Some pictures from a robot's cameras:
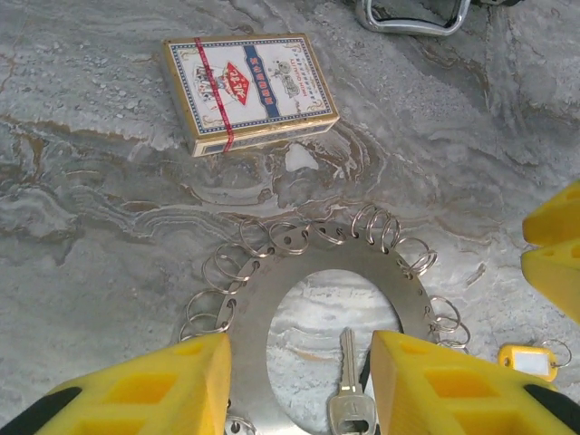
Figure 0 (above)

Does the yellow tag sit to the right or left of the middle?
right

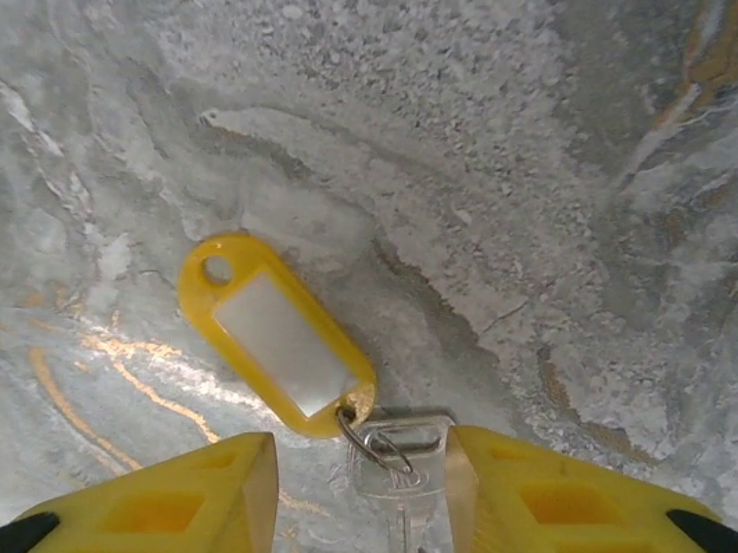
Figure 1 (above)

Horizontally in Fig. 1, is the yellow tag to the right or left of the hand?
left

